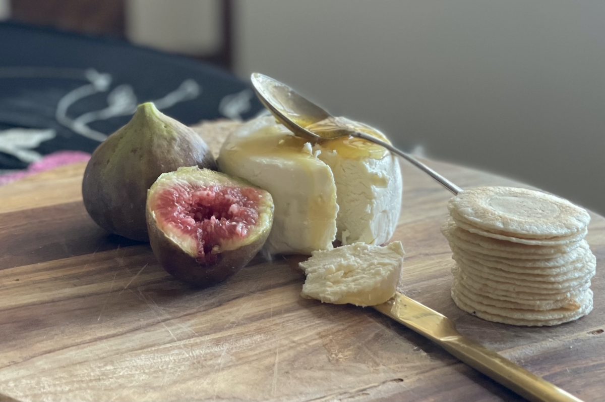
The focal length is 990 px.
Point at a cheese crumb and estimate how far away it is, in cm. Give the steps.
Position in the image: (353, 274)
Edges: (305, 281), (400, 266)
Apparent span = √((400 − 305)² + (281 − 266)²) = 96 px
Actual span ≈ 3.7 cm
Depth = focal length × actual span ÷ apparent span = 990 × 3.7 ÷ 96 = 38.2 cm
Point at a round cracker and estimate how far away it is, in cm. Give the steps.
Position in the image: (519, 212)
Edges: (448, 202), (588, 222)
Apparent span = √((588 − 448)² + (222 − 202)²) = 141 px
Actual span ≈ 5.1 cm
Depth = focal length × actual span ÷ apparent span = 990 × 5.1 ÷ 141 = 35.8 cm
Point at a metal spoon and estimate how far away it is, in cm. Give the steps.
Position in the image: (312, 114)
Edges: (252, 84), (461, 189)
Apparent span = √((461 − 252)² + (189 − 84)²) = 234 px
Actual span ≈ 10.2 cm
Depth = focal length × actual span ÷ apparent span = 990 × 10.2 ÷ 234 = 43.2 cm
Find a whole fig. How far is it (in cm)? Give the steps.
Position in the image: (137, 169)
Edges: (93, 219), (178, 121)
Apparent span = √((178 − 93)² + (219 − 121)²) = 130 px
Actual span ≈ 5.2 cm
Depth = focal length × actual span ÷ apparent span = 990 × 5.2 ÷ 130 = 39.6 cm
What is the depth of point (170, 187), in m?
0.385
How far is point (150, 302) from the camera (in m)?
0.371
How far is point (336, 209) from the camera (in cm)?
40.0
